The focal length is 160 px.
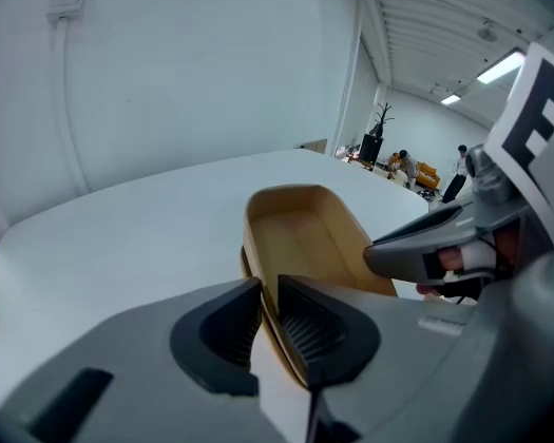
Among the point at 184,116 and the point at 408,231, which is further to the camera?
the point at 184,116

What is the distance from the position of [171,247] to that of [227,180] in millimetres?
227

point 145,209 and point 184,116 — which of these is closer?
point 145,209

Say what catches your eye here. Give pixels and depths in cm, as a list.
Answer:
- container (303, 233): 16.7 cm

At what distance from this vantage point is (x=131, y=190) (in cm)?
28.3

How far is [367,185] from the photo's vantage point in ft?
1.53

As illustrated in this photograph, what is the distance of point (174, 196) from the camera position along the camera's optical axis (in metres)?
0.30

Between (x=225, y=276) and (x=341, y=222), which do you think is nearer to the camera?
(x=341, y=222)

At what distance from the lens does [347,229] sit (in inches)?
6.46

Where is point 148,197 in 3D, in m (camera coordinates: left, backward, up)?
(0.277, -0.277, 0.045)

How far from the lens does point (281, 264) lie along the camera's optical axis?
15.0 cm

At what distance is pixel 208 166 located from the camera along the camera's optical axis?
43.3 cm

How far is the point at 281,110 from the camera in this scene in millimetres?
675

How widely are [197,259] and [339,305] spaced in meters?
0.19

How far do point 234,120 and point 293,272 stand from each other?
1.921ft

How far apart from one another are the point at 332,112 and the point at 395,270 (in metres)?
1.45

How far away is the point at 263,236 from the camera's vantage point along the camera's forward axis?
0.16 metres

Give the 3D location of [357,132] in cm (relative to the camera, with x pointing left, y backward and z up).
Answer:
(-159.8, -265.7, 168.2)
